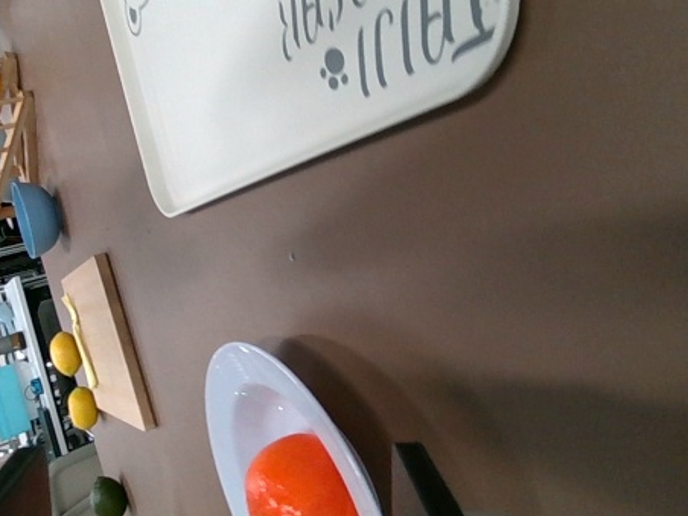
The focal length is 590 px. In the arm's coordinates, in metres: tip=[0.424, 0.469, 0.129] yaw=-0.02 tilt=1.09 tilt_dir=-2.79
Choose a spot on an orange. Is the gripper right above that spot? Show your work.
Orange: at (299, 501)
Going straight down, the gripper lands at: (530, 319)
Gap right in the picture ≈ -0.079 m
Gap up in the picture ≈ -0.148 m
Picture right, in the arm's axes = (cos(yaw), sin(yaw)) = (cos(-0.02), sin(-0.02)) = (1.000, -0.020)
Picture up, in the arm's axes = (-sin(yaw), cos(yaw)) = (0.020, 1.000)
Move = gap right × picture right + gap up × picture up = -0.079 × (1.000, -0.020) + (-0.148) × (0.020, 1.000) = (-0.082, -0.146) m
New position = tip + move = (0.424, 0.469) + (-0.082, -0.146) = (0.342, 0.323) m
Length of the move = √((-0.082)² + (-0.146)²) = 0.167 m
Lined up (within 0.02 m)? 0.167 ≥ 0.02, so no
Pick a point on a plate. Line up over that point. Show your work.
Plate: at (259, 404)
Going straight down, the gripper lands at: (530, 319)
Gap right in the picture ≈ -0.167 m
Gap up in the picture ≈ -0.155 m
Picture right, in the arm's axes = (cos(yaw), sin(yaw)) = (cos(-0.02), sin(-0.02)) = (1.000, -0.020)
Picture up, in the arm's axes = (-sin(yaw), cos(yaw)) = (0.020, 1.000)
Move = gap right × picture right + gap up × picture up = -0.167 × (1.000, -0.020) + (-0.155) × (0.020, 1.000) = (-0.170, -0.152) m
New position = tip + move = (0.424, 0.469) + (-0.170, -0.152) = (0.254, 0.317) m
Length of the move = √((-0.170)² + (-0.152)²) = 0.228 m
Lined up before moving (within 0.02 m)? 0.228 ≥ 0.02, so no
